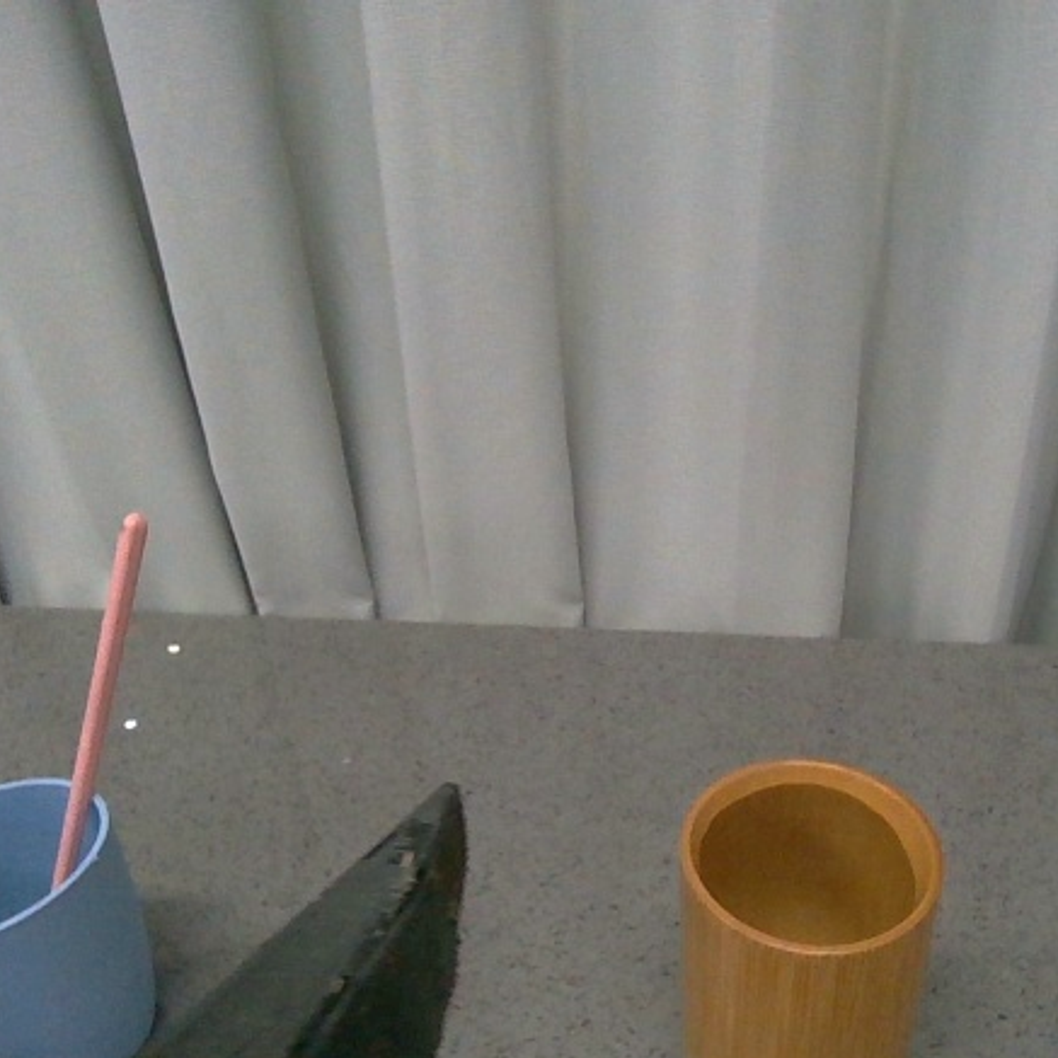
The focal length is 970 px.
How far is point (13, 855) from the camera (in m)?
0.377
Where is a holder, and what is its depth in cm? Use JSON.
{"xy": [814, 955], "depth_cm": 28.8}
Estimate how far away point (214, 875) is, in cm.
46.0
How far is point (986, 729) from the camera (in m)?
0.549
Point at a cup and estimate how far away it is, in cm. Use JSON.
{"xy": [15, 933], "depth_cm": 31.5}
